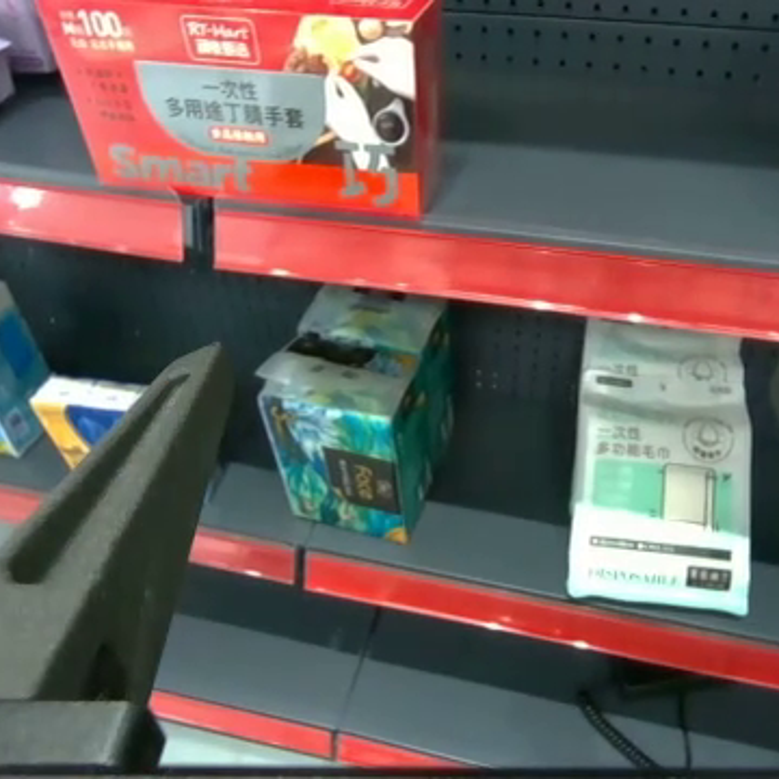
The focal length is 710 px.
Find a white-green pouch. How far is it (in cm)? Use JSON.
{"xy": [663, 457], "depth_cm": 68.7}
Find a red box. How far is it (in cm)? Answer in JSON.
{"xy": [265, 98], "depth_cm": 41.7}
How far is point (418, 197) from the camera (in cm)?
43.9
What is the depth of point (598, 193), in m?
0.476
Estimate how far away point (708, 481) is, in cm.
68.1
